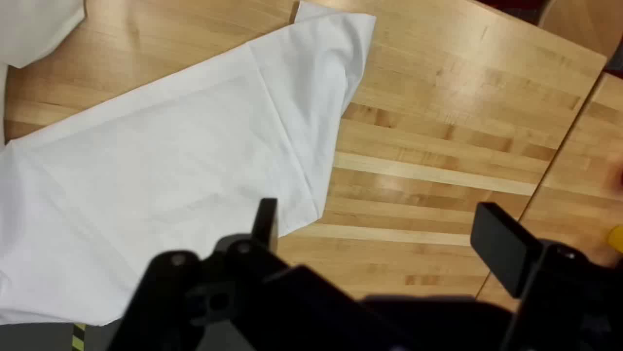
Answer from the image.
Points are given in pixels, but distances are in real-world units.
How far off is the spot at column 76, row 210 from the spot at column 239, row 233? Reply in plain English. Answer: The direct distance between the spot at column 239, row 233 and the spot at column 76, row 210 works out to 217 millimeters.
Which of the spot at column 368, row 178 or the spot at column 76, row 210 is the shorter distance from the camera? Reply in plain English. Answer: Comparing the spot at column 368, row 178 and the spot at column 76, row 210, the smaller distance from the camera belongs to the spot at column 76, row 210.
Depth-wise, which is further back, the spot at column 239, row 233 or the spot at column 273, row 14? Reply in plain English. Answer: Of the spot at column 239, row 233 and the spot at column 273, row 14, the more remote from the camera is the spot at column 239, row 233.
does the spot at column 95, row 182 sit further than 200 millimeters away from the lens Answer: yes
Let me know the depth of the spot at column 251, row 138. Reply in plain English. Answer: Along the camera's viewing axis, the spot at column 251, row 138 is 501 millimeters out.
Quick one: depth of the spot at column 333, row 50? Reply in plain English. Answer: The spot at column 333, row 50 sits 482 millimeters from the camera.
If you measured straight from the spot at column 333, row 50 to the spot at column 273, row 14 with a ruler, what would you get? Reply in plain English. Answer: Straight-line distance, the spot at column 333, row 50 to the spot at column 273, row 14: 92 millimeters.
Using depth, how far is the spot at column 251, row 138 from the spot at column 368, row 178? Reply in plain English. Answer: The straight-line distance between the spot at column 251, row 138 and the spot at column 368, row 178 is 220 millimeters.
